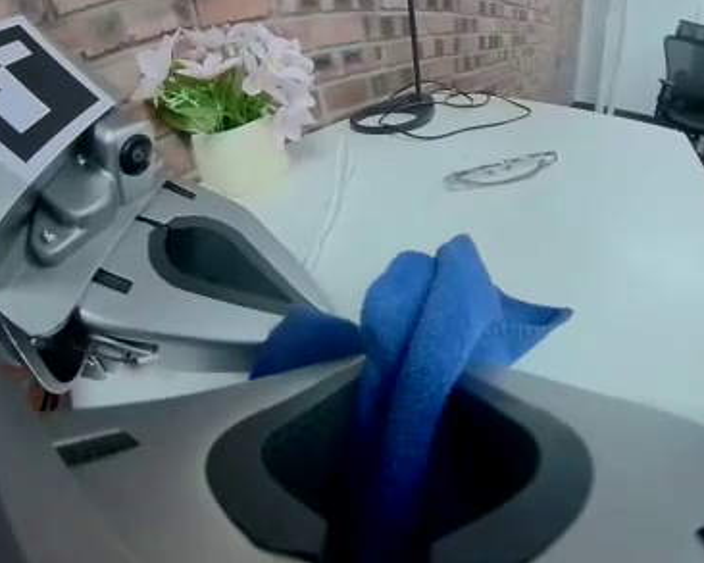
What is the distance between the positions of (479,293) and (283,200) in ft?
0.86

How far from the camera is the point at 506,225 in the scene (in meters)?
0.22

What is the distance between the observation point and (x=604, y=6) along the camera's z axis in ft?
4.46

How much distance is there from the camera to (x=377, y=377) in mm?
94

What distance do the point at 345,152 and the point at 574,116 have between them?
0.44m

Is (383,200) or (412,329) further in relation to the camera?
(383,200)

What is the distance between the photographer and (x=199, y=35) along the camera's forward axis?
0.790ft

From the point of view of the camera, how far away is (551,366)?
13.6cm

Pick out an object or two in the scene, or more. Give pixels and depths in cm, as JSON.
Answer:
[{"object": "cloth", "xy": [422, 316], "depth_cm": 9.7}]

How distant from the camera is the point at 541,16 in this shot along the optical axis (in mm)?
934

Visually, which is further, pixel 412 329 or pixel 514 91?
pixel 514 91

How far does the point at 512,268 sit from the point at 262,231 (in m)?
0.17

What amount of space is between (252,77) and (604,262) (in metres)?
0.36

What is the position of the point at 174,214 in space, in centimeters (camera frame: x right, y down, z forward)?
(-8.1, -2.6, 12.2)

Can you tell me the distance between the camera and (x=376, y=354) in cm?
9.6

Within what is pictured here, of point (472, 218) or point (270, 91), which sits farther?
point (270, 91)

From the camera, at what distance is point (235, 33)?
0.821 ft

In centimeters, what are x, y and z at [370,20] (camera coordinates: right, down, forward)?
(1.4, -50.1, 41.9)
